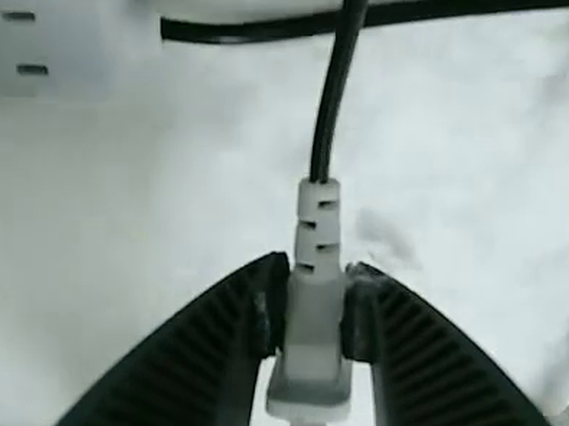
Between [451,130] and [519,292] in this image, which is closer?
[451,130]

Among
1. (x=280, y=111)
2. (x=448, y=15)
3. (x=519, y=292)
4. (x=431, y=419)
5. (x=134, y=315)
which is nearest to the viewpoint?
(x=431, y=419)

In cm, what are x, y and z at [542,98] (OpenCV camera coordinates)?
(6.2, -2.7, 15.3)

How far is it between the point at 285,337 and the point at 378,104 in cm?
6.4

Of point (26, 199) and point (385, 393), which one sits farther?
point (26, 199)

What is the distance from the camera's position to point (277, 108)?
6.48 inches

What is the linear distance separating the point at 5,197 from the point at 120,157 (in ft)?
0.13

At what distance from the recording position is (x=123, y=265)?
0.20 metres

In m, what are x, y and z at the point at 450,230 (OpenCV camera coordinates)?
(0.046, 0.005, 0.180)

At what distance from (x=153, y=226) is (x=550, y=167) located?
112 mm

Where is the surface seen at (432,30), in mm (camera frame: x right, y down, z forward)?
(34, -42, 147)

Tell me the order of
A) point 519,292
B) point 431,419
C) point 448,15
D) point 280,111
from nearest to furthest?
point 431,419, point 448,15, point 280,111, point 519,292

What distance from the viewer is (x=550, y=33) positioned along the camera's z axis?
0.14m

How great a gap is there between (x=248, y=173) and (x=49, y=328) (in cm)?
9.8

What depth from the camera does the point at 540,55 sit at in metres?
0.15

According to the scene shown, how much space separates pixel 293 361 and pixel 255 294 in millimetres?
16

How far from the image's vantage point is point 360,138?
0.17 metres

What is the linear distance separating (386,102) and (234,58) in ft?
0.13

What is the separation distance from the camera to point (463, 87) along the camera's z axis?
0.505 ft

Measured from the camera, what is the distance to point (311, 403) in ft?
0.41

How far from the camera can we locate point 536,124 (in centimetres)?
15.7

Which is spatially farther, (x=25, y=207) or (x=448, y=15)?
(x=25, y=207)

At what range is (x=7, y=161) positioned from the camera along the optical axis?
186 mm
